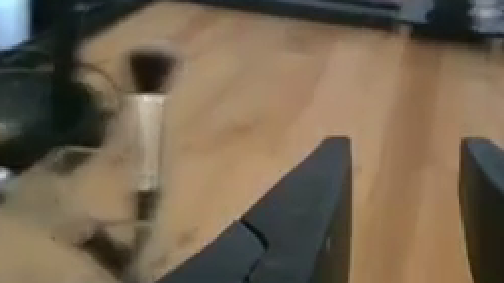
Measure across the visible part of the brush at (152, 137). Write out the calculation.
True size ≈ 8.5 cm
Edge pixels: (152, 49), (152, 227)
Apparent size = 227 − 49 = 178 px
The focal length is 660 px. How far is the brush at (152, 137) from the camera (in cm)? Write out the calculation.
Depth = focal length × true size ÷ apparent size = 660 × 8.5 ÷ 178 = 31.5 cm
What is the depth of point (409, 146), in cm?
52.1
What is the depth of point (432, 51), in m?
0.728
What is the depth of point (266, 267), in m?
0.064
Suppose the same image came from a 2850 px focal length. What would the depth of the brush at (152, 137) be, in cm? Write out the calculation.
Depth = focal length × true size ÷ apparent size = 2850 × 8.5 ÷ 178 = 136.1 cm
